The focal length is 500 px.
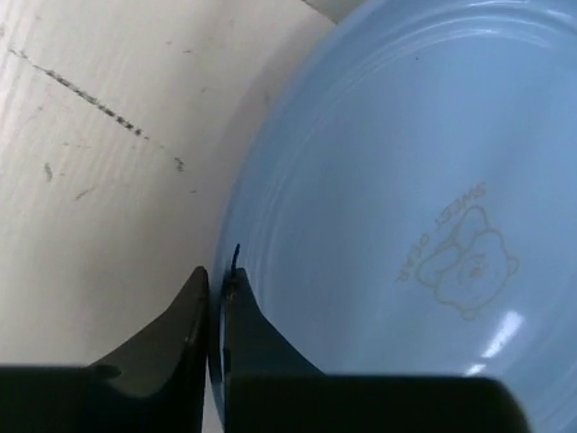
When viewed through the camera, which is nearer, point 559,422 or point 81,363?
point 81,363

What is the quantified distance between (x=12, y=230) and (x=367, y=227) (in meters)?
0.108

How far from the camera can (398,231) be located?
17.1 cm

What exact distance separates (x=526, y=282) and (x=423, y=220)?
5.6 cm

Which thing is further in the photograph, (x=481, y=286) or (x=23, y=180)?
(x=481, y=286)

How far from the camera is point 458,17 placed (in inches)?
5.98

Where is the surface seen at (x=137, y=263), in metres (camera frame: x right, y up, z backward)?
(-0.046, -0.014, -0.147)

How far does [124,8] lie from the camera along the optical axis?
130 mm

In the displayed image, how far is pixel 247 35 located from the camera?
14.4 centimetres

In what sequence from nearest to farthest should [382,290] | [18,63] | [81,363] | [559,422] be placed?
[18,63] < [81,363] < [382,290] < [559,422]

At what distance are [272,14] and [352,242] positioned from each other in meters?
0.074

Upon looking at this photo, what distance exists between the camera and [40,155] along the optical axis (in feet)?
0.429

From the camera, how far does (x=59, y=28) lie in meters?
0.126

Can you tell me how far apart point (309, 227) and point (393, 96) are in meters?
0.047

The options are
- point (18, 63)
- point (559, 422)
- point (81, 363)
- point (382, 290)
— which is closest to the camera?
point (18, 63)

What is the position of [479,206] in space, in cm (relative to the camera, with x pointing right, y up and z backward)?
(6.6, 0.3, -18.0)

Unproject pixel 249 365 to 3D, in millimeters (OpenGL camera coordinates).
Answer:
(-6, -24, -79)

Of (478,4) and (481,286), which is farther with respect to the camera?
(481,286)

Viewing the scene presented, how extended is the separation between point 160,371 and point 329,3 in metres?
0.122

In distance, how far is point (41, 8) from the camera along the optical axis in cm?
12.3

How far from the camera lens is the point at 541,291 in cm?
20.1

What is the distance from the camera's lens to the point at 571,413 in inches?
8.32

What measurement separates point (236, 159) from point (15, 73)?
65 millimetres
